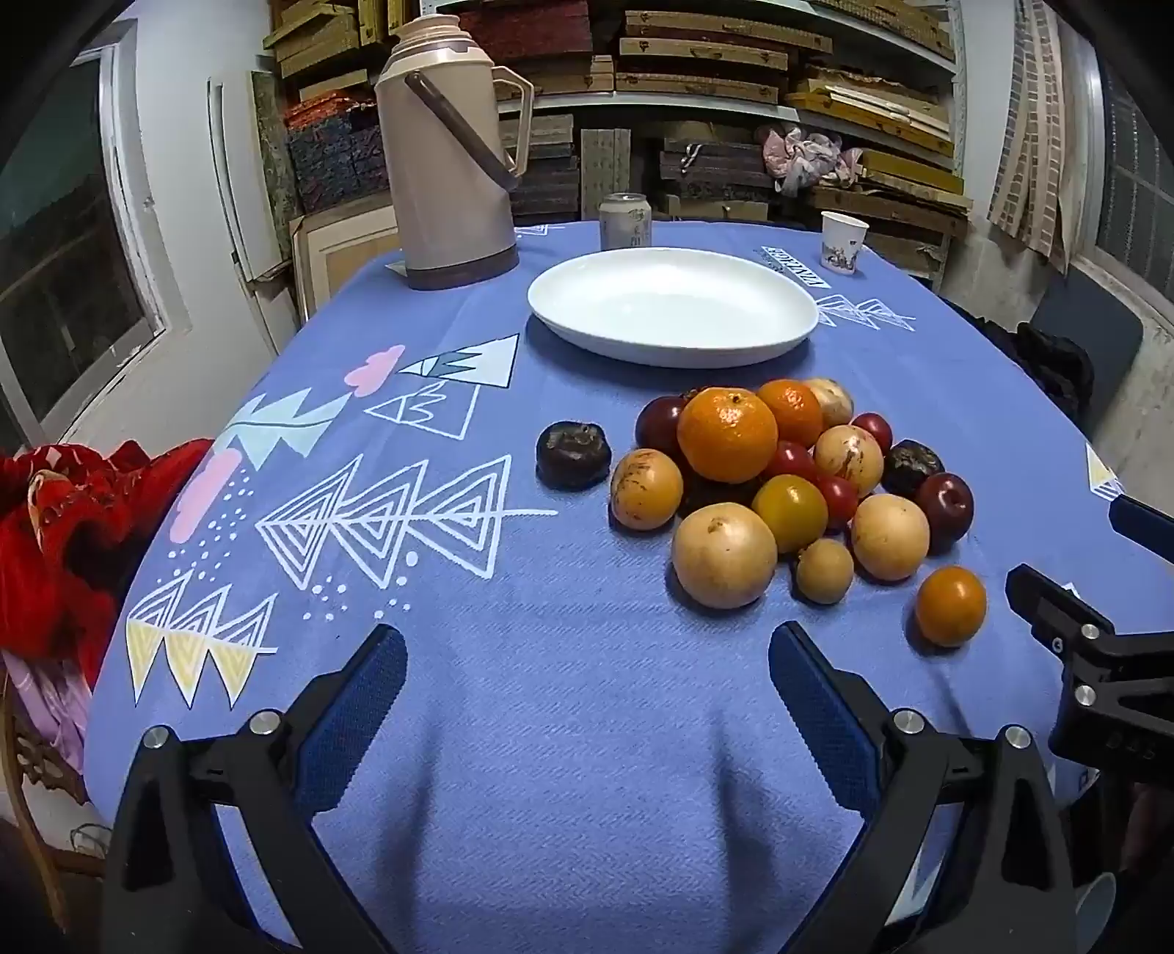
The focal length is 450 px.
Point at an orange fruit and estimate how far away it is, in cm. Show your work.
Pixel: (727, 435)
Edges: (727, 388), (727, 483)
Size in pixels = 483 − 388 = 95 px
True size ≈ 4.3 cm
Depth = focal length × true size / size in pixels = 450 × 4.3 / 95 = 20.4 cm
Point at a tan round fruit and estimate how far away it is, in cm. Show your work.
Pixel: (723, 548)
Edges: (709, 506), (740, 606)
Size in pixels = √((740 − 709)² + (606 − 506)²) = 105 px
True size ≈ 4.3 cm
Depth = focal length × true size / size in pixels = 450 × 4.3 / 105 = 18.4 cm
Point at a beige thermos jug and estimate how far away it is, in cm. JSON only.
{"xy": [450, 170], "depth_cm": 39.7}
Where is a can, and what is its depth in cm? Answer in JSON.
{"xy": [625, 213], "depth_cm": 45.8}
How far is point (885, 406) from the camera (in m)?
0.291
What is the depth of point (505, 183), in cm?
43.8
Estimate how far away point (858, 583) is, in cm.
18.9
